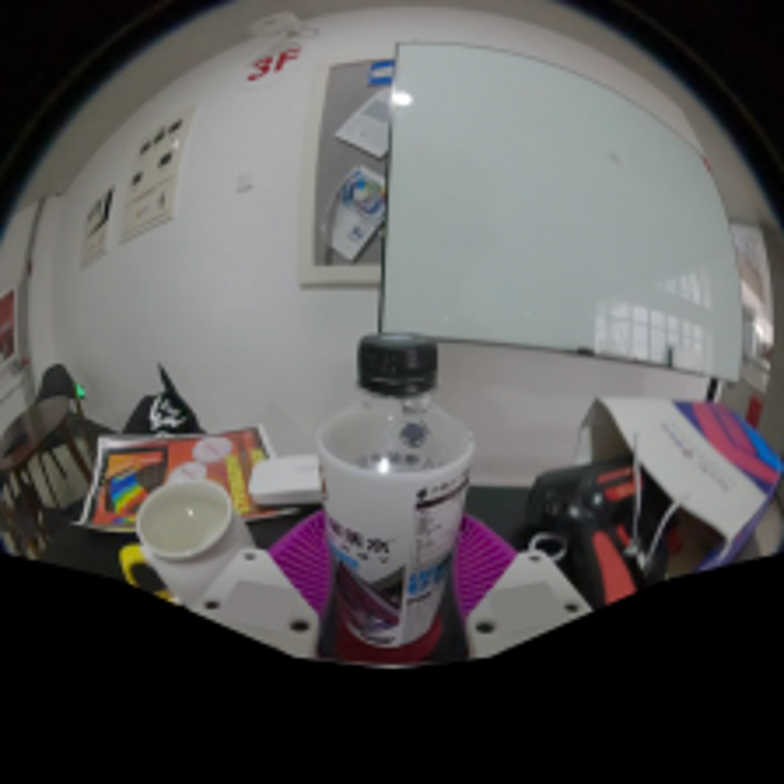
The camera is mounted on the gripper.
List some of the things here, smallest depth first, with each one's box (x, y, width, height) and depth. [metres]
- white cup: [122, 480, 134, 126], 0.175 m
- black and red power tool: [518, 458, 158, 151], 0.218 m
- white box: [248, 455, 74, 53], 0.294 m
- black bag: [122, 364, 84, 70], 0.487 m
- framed wall poster: [298, 60, 90, 227], 0.832 m

